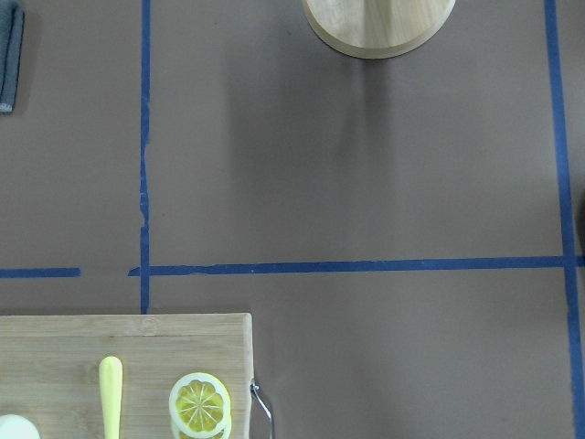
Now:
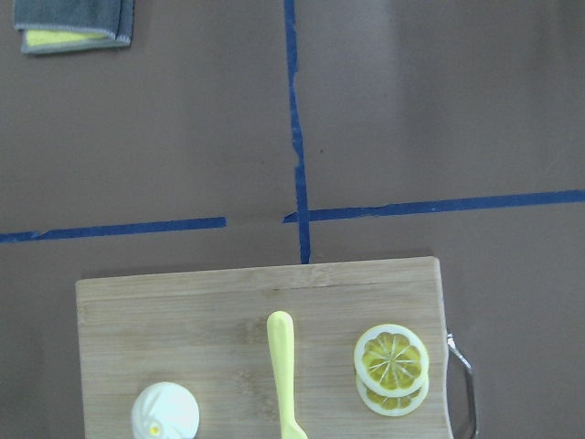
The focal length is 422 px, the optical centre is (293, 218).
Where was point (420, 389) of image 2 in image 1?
[222, 432]
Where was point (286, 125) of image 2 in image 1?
[136, 190]
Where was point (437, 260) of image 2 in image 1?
[249, 316]
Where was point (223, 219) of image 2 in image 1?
[78, 269]
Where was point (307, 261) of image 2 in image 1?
[145, 311]
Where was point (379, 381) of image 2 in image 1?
[188, 424]
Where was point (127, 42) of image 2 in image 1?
[8, 109]
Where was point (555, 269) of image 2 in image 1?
[349, 330]
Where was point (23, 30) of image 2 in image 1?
out of view
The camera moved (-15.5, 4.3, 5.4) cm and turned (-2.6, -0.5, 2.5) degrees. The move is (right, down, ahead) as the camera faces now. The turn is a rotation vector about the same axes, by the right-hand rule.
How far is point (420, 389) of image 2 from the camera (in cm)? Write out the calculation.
Match in image 1: (222, 432)
Lens distortion: small
Corrected for the turn = (222, 432) rotated by (2.6, 0.5, -2.5) degrees = (236, 411)
Parallax in x = 236 - 420 = -184 px
Pixels from centre = 236 - 293 = -57 px
Depth = (focal length * move right - pixels from centre * move ahead) / parallax = (422 * (-15.5) - (-57) * 5.4) / (-184) = (-6541 - (-307.8)) / (-184) = -6233.2 / (-184) = 33.9 cm
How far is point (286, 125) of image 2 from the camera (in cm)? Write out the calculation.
Match in image 1: (136, 190)
Lens distortion: small
Corrected for the turn = (136, 190) rotated by (2.6, 0.5, -2.5) degrees = (138, 178)
Parallax in x = 138 - 286 = -148 px
Pixels from centre = 138 - 293 = -155 px
Depth = (focal length * move right - pixels from centre * move ahead) / parallax = (422 * (-15.5) - (-155) * 5.4) / (-148) = (-6541 - (-837)) / (-148) = -5704 / (-148) = 38.5 cm
